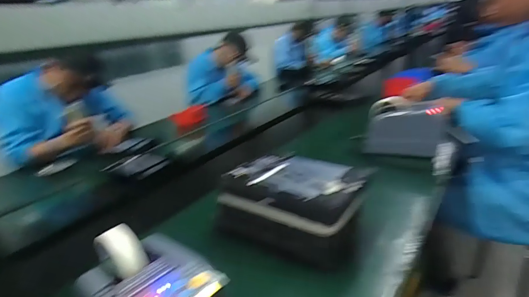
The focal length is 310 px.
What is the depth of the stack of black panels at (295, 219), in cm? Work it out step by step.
Opposite edges: (221, 180), (357, 220)
Actual size ≈ 26.9 cm
Size in the image = √((357 - 221)² + (220 - 180)²) = 142 px
Depth = focal length · actual size / size in the image = 310 · 26.9 / 142 = 58.7 cm
